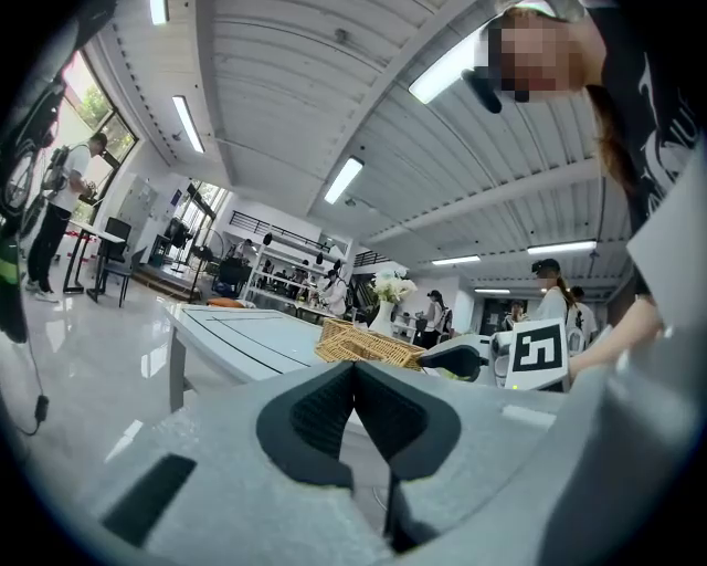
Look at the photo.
Q1. The spot at (367, 229): how much farther than the box at (363, 345)?
a. 13 feet
b. 6 feet
c. 9 feet
A1. a

Q2. What distance is the spot at (482, 178) from the camera at?
a. 36 feet
b. 6 feet
c. 10 feet
d. 19 feet
A2. b

Q3. How far back from the lens is the spot at (393, 282)?
a. 3 feet
b. 5 feet
c. 2 feet
A3. c

Q4. i need the depth for the spot at (457, 312)
a. 15 feet
b. 7 feet
A4. a

